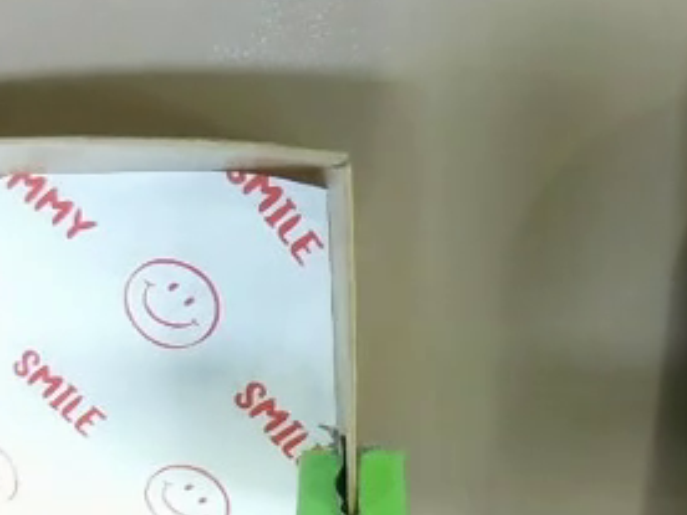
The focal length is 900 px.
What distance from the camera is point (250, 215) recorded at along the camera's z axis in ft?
0.477

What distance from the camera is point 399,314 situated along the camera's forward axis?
15.9 cm

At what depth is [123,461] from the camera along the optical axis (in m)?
0.161

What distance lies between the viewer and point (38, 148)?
140 mm

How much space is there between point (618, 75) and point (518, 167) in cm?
2.3

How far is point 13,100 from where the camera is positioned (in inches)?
5.97

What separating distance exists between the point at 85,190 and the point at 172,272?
0.066 ft

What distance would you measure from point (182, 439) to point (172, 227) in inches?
1.56

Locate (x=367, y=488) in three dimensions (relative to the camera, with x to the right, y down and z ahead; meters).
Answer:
(0.004, 0.035, 0.132)

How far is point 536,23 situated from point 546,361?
0.060 m

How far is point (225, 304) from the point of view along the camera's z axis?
0.150 meters

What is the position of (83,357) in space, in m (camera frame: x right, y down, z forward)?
(-0.046, 0.018, 0.156)

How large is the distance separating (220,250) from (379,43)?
4.3cm

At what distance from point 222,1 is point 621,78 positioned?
0.218ft

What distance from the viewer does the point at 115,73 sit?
149 mm

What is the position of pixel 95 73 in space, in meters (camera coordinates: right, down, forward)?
(-0.042, -0.032, 0.149)

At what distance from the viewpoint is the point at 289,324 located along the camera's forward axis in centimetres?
15.0

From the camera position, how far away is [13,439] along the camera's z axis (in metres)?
0.163
